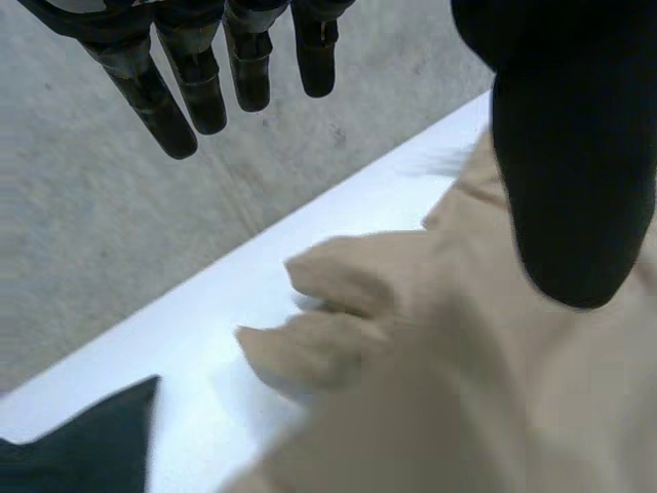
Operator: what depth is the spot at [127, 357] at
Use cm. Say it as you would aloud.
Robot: forty-eight centimetres
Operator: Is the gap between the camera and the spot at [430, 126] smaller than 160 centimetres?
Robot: yes
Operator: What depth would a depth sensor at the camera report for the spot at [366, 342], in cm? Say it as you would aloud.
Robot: thirty-two centimetres
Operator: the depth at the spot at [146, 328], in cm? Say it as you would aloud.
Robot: fifty-four centimetres
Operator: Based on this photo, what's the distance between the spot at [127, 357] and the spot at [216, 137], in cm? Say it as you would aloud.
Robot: thirty-four centimetres
